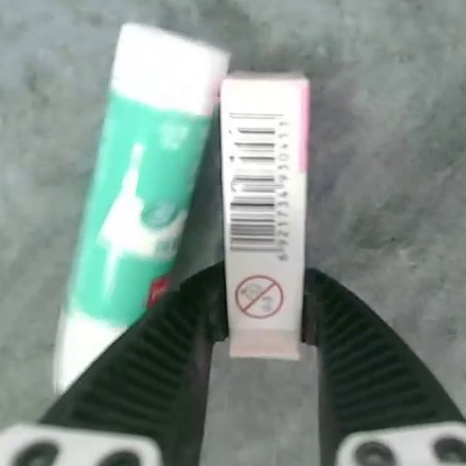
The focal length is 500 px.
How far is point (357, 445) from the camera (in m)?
0.07
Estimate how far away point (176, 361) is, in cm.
9.3
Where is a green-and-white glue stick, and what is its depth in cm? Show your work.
Location: (166, 75)
Edge pixels: (86, 204), (182, 230)
Span in pixels = √((182 − 86)² + (230 − 204)²) = 99 px
True span ≈ 2.0 cm
Depth = focal length × true span ÷ span in pixels = 500 × 2.0 ÷ 99 = 10.1 cm
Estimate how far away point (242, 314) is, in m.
0.12
